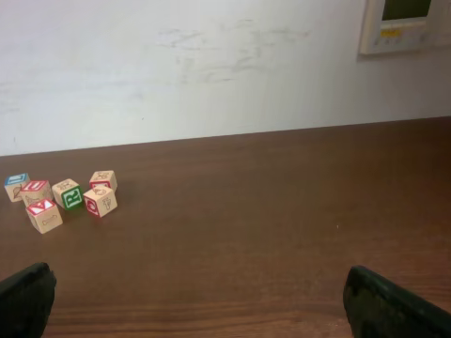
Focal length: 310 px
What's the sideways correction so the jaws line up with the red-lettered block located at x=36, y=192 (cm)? 23.4 left
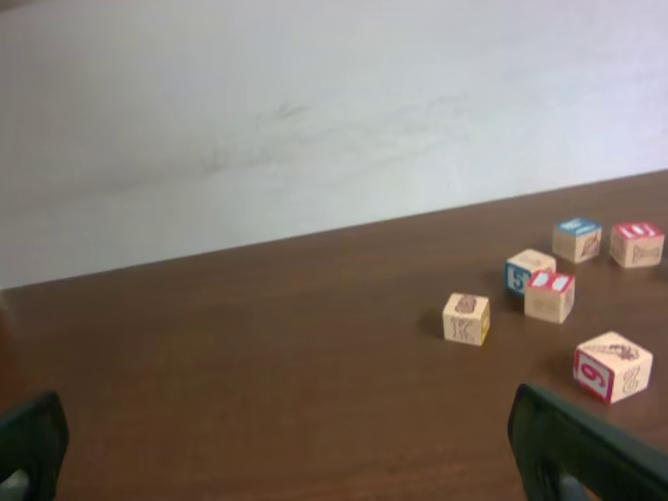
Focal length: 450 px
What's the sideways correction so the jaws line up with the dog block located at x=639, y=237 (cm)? 31.5 right
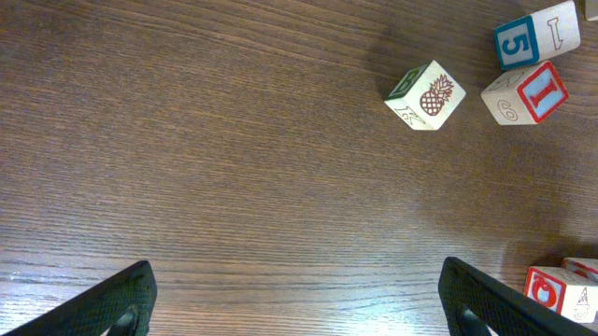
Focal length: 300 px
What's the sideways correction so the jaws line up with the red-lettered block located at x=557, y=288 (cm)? 19.0 right
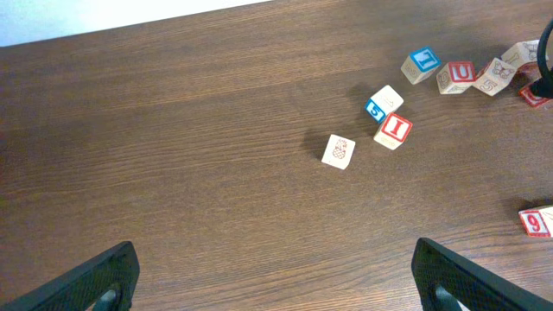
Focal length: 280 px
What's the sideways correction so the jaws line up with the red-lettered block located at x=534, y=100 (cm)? 33.9 right
